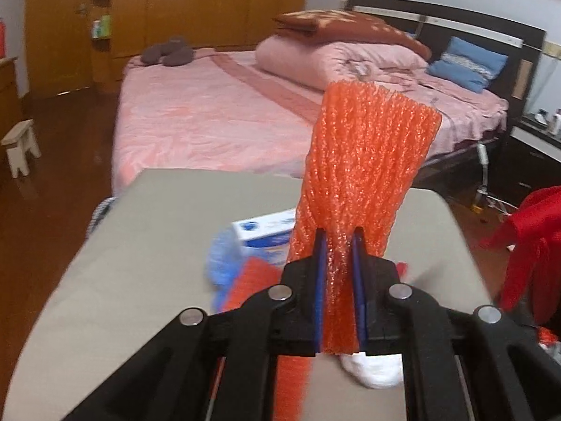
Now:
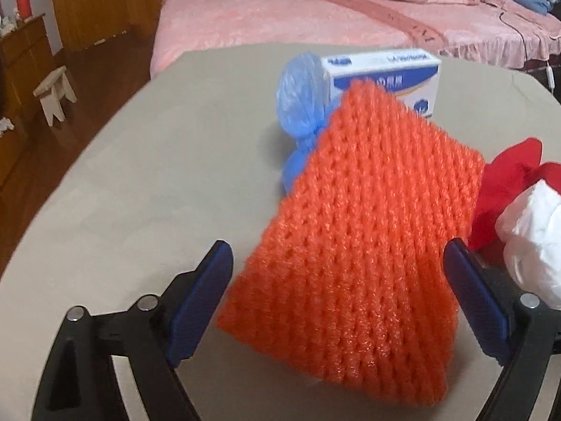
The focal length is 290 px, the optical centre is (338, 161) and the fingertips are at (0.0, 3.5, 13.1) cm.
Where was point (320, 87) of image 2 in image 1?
[234, 251]
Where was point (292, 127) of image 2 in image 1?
[216, 278]
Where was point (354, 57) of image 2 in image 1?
[261, 220]
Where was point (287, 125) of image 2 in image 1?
[213, 277]
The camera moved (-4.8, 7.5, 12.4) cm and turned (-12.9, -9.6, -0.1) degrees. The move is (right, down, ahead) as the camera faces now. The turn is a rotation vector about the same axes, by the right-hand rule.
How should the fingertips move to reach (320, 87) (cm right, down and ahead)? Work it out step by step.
Match in image 1: (234, 251)
Lens distortion: too large to triangulate
Estimated depth ≈ 18.4 cm
Right of the camera = (x − centre x) × depth ÷ focal length = (320 − 338) × 18.4 ÷ 290 = -1.1 cm
Down from the camera = (y − centre y) × depth ÷ focal length = (87 − 161) × 18.4 ÷ 290 = -4.7 cm
From the fingertips = (right, down, depth) − fingertips = (-1.1, -4.7, 18.4) − (0.0, 3.5, 13.1) = (-1.1, -8.2, 5.3) cm
Between the fingers? no
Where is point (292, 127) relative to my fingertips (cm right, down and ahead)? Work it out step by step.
Match in image 1: (216, 278)
Lens distortion: too large to triangulate
Estimated depth ≈ 16.6 cm
Right of the camera = (x − centre x) × depth ÷ focal length = (292 − 338) × 16.6 ÷ 290 = -2.6 cm
Down from the camera = (y − centre y) × depth ÷ focal length = (127 − 161) × 16.6 ÷ 290 = -1.9 cm
From the fingertips = (right, down, depth) − fingertips = (-2.6, -1.9, 16.6) − (0.0, 3.5, 13.1) = (-2.6, -5.4, 3.5) cm
Between the fingers? no
